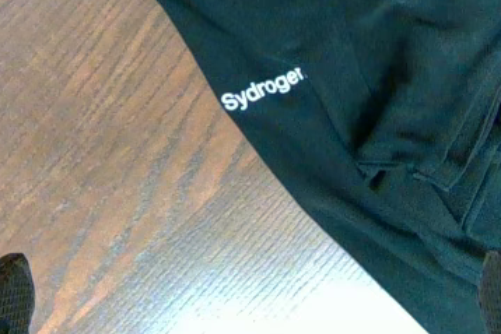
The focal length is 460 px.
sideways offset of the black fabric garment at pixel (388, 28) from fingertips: right: 88 millimeters
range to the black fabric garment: 297 millimeters
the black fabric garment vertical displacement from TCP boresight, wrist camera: up: 4 millimeters
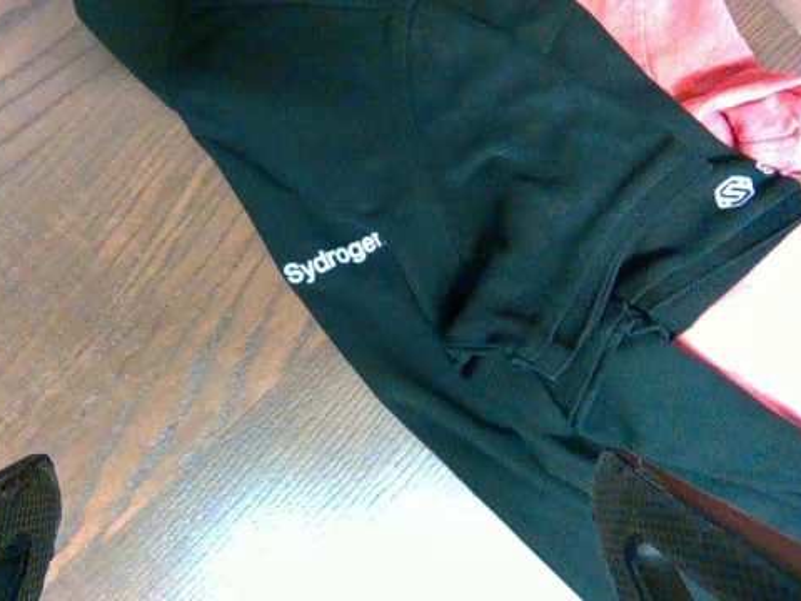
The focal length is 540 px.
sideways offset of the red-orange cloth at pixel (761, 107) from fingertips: right: 236 millimeters
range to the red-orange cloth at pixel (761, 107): 288 millimeters
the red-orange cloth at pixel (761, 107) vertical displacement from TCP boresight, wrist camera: up: 45 millimeters
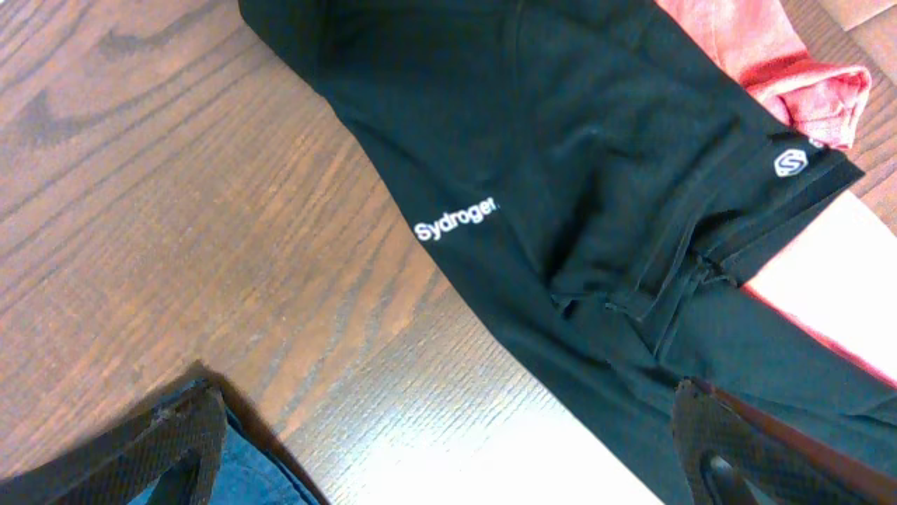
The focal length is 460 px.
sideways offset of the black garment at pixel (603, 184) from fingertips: right: 101 millimeters
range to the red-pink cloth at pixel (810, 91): 290 millimeters
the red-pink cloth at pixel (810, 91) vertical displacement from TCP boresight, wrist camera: up: 44 millimeters
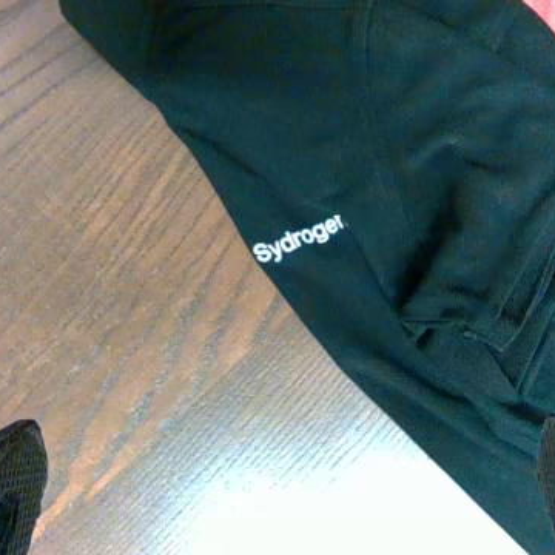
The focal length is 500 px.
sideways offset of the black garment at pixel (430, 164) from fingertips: right: 84 millimeters
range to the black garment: 297 millimeters
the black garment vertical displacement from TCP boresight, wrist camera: up: 8 millimeters
